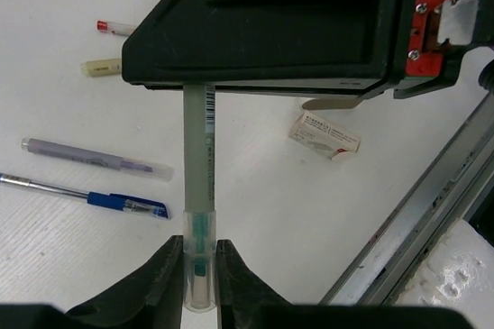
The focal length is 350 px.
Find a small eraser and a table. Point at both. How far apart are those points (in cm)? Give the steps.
Small eraser: pixel (324, 133), depth ≈ 29.3 cm
Table: pixel (9, 254), depth ≈ 27.0 cm
Difference across the image ≈ 26.9 cm
Depth difference = 29.3 - 27.0 = 2.3 cm
Total distance = sqrt(difference across the image^2 + depth difference^2) = sqrt(26.9^2 + 2.3^2) = 27.0 cm
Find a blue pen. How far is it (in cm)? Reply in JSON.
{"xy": [77, 194], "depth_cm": 28.2}
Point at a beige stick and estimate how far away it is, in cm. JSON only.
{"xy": [101, 67], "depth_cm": 29.7}
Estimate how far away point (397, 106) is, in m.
0.341
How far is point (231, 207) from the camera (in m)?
0.301
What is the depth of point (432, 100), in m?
0.347
